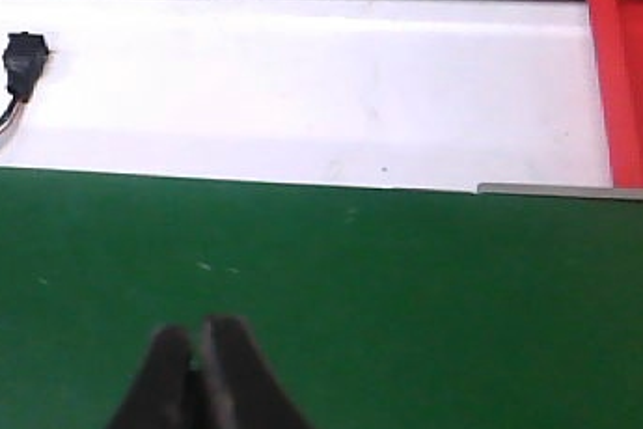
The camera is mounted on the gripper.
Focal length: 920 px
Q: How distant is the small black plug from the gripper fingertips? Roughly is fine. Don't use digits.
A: Four hundred eight millimetres.
